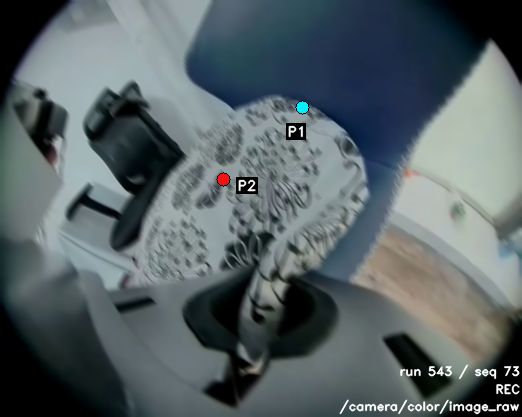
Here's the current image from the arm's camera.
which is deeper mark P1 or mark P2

Mark P2 sits farther back.

